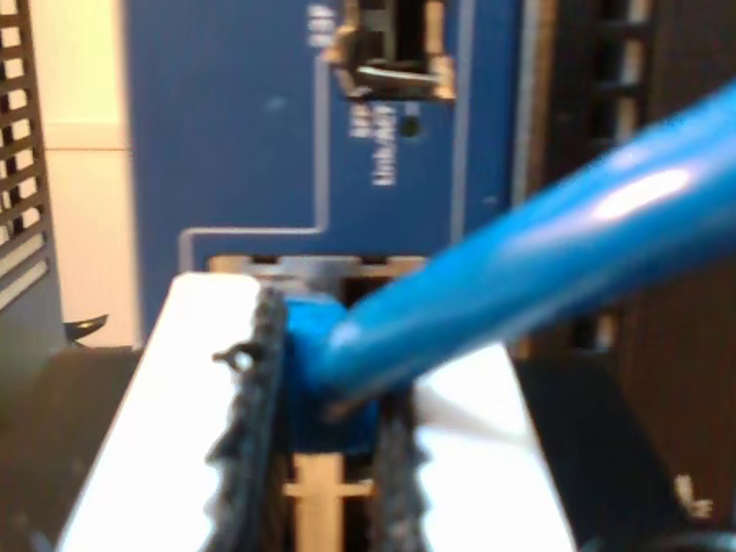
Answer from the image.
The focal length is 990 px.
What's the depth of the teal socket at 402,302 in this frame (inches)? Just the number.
not in this picture
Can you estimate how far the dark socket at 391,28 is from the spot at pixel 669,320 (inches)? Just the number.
1.7
